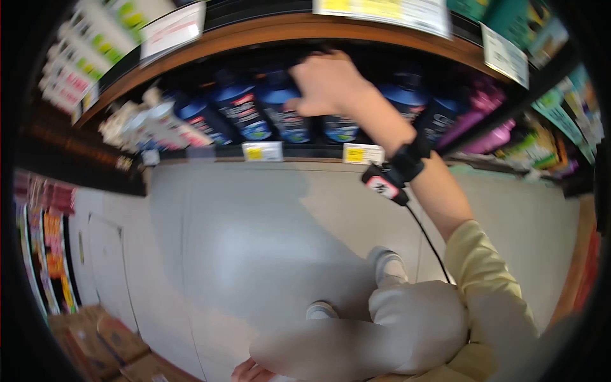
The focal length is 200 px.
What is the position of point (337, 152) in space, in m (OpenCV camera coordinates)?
(0.067, -0.091, 0.502)

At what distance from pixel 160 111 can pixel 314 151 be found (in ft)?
1.30

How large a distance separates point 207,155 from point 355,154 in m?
0.39

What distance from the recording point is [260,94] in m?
0.29

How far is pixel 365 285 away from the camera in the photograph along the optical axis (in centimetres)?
49.6

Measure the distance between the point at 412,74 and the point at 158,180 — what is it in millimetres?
843

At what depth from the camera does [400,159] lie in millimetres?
198

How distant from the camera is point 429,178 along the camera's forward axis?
18.6cm

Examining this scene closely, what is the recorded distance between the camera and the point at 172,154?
1.744 feet

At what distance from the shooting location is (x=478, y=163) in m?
0.39

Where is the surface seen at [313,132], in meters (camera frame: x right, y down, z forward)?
(0.003, -0.129, 0.447)

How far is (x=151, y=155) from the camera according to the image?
483mm

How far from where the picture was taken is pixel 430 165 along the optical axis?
182 millimetres

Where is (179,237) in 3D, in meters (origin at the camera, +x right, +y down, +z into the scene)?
(-0.477, 0.180, 0.572)

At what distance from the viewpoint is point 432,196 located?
0.19m
